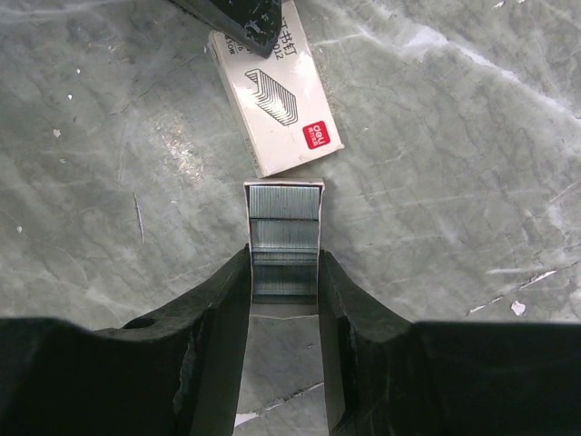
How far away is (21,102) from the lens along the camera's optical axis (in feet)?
0.461

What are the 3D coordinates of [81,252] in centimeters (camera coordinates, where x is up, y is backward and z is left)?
(-1.5, -15.2, 9.2)

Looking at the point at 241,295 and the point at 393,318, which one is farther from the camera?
the point at 241,295

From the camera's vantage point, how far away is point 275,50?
123 mm

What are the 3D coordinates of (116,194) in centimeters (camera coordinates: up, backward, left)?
(0.9, -14.7, 7.5)

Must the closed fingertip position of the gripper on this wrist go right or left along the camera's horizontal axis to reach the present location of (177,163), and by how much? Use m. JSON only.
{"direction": "left", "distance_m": 0.043}

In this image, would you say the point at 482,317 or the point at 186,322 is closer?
the point at 186,322

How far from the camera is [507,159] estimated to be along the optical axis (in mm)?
146

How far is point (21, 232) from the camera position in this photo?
15.0 centimetres

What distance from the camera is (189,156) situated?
0.145 metres

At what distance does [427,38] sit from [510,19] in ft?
0.107

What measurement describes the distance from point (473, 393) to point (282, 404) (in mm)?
155

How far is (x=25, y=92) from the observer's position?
0.140m

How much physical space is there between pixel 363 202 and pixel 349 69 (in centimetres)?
5.3

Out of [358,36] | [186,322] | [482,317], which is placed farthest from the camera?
[482,317]

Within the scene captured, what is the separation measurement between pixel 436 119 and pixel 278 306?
0.325ft

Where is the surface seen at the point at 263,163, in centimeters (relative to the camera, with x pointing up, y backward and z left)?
(1.9, -13.0, 1.2)

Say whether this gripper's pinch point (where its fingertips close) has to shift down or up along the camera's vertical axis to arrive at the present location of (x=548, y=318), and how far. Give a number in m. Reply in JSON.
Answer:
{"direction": "down", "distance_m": 0.027}

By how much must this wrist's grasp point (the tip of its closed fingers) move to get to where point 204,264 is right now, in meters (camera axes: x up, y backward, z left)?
(-0.002, -0.004, 0.034)

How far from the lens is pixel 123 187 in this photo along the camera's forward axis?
147 mm

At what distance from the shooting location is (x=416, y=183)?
14.7cm

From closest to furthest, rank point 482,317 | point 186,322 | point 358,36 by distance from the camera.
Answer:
1. point 186,322
2. point 358,36
3. point 482,317

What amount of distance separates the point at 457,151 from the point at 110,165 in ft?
0.465

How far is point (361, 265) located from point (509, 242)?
0.064 meters

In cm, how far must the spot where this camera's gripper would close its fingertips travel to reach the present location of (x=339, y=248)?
2.4

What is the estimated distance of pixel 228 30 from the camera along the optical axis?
10.5 centimetres

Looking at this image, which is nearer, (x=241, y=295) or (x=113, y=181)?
(x=241, y=295)
